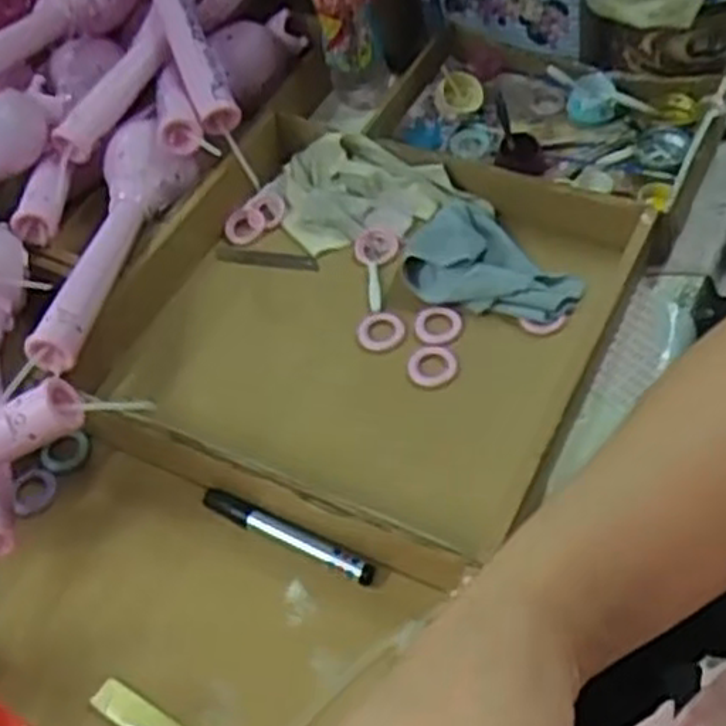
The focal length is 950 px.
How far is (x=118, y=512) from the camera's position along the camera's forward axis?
0.697 meters

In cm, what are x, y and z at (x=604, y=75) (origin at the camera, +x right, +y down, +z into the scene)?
(23.2, -27.6, 89.3)

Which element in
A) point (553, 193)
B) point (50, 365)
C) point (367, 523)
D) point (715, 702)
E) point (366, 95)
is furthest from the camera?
point (366, 95)

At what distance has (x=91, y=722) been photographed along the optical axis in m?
0.612

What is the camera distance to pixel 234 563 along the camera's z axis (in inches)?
25.98

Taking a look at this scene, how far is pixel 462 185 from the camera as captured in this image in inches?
32.32

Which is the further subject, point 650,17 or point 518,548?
point 650,17

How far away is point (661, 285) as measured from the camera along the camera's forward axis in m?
0.779

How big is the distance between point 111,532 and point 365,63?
0.497 metres

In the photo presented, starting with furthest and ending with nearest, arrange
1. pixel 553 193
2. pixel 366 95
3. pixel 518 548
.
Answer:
pixel 366 95 → pixel 553 193 → pixel 518 548

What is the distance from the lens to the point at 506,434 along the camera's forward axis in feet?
2.316

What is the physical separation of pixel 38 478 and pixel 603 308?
0.452 meters

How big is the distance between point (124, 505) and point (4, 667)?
0.129m

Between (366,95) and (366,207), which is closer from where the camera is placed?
(366,207)

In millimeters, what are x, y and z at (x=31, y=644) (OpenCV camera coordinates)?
(-218, 185, 642)

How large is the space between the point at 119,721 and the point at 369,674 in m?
0.159

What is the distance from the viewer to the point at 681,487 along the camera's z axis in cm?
30.0

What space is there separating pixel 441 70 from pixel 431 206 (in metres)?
0.167

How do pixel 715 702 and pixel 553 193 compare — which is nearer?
pixel 715 702

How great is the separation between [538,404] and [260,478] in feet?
0.715

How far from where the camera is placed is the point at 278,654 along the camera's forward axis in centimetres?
62.4

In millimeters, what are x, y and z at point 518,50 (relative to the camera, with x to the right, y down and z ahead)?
(153, -309, 920)

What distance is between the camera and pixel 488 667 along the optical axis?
0.758 feet
